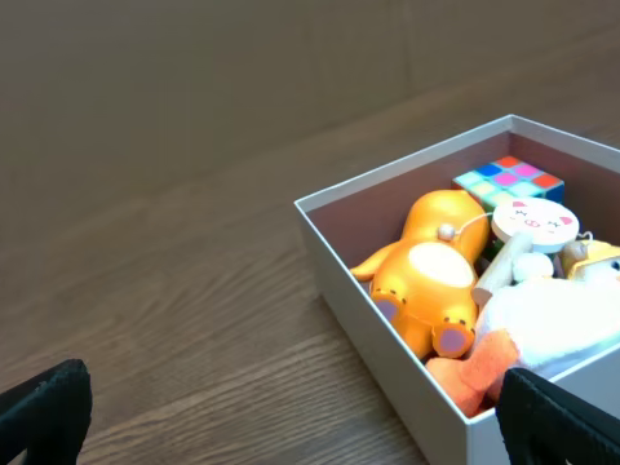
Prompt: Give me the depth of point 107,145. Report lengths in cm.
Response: Roughly 52.8 centimetres

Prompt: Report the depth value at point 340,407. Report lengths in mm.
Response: Roughly 265 millimetres

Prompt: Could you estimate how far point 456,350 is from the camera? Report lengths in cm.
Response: Roughly 23.1 centimetres

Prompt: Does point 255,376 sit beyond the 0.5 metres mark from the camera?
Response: No

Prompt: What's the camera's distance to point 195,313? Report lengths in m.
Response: Roughly 0.365 metres

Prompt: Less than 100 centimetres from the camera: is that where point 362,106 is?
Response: Yes

